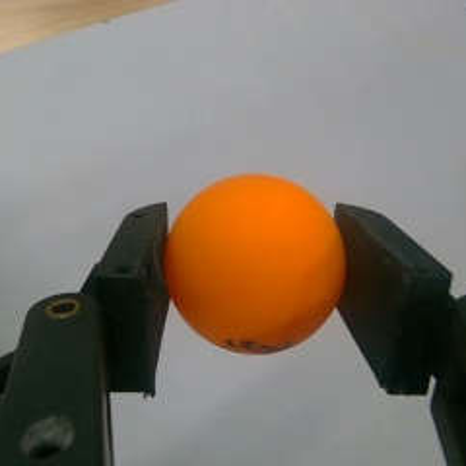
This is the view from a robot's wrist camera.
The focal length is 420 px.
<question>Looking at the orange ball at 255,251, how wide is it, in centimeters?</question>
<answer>Approx. 3.8 cm</answer>
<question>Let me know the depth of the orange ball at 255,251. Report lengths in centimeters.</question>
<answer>Approx. 8.2 cm</answer>
